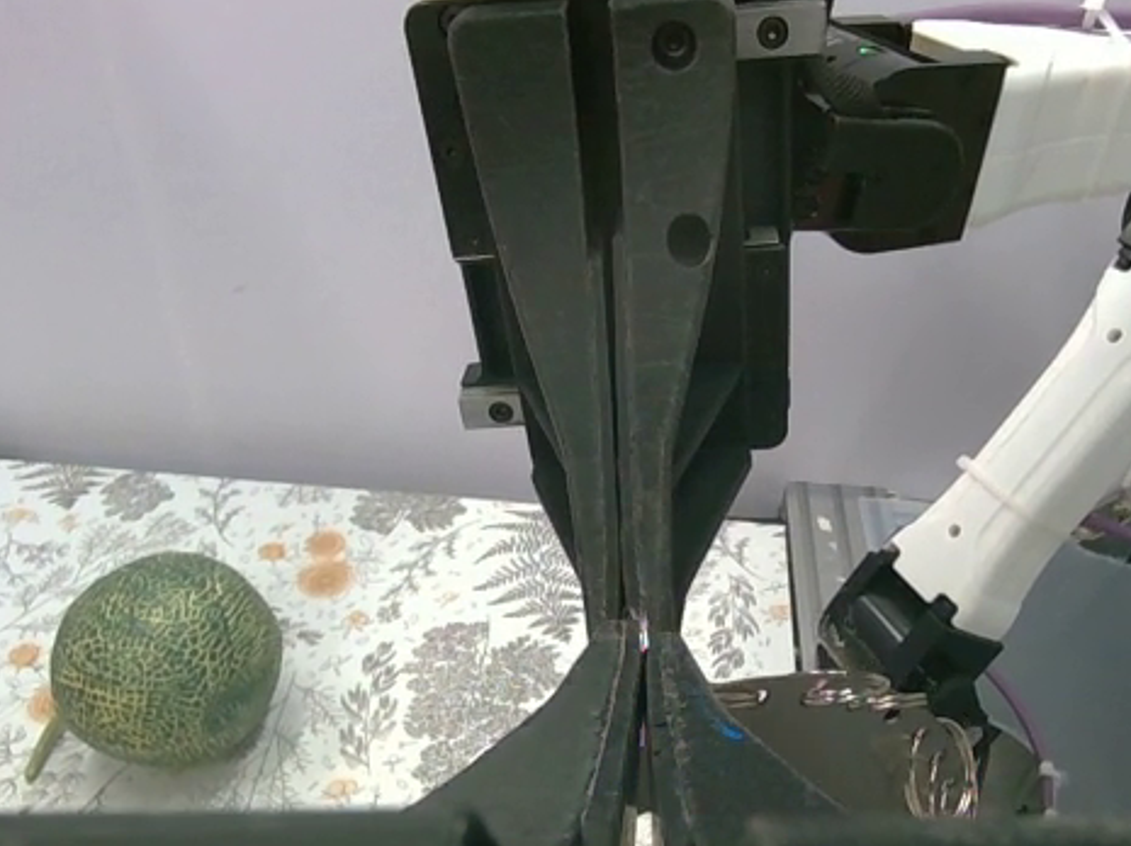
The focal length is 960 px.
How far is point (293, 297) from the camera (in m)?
0.733
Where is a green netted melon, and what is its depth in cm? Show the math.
Pixel: (166, 662)
Endpoints: (141, 559), (157, 763)
Span in pixels = sqrt((157 - 141)**2 + (763 - 559)**2) = 205 px
True span ~ 11.1 cm
Distance = focal length * true span / span in pixels = 960 * 11.1 / 205 = 52.0 cm
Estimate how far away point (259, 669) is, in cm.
53.5
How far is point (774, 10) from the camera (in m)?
0.177
